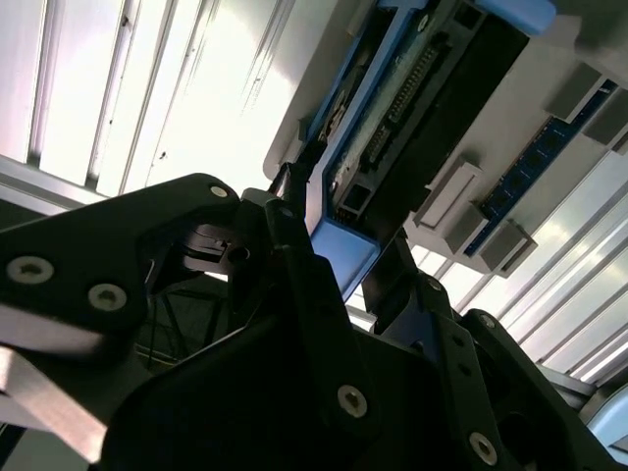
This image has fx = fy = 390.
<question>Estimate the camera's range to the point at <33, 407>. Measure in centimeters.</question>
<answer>Approximately 6.1 cm.</answer>
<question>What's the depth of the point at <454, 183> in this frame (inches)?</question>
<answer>The camera is 10.5 in from the point at <454, 183>.</answer>
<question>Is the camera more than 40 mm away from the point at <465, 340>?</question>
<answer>Yes.</answer>
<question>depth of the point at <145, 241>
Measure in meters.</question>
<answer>That's 0.080 m.</answer>
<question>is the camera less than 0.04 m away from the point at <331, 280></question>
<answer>No.</answer>
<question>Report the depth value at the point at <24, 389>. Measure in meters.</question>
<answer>Around 0.060 m.</answer>
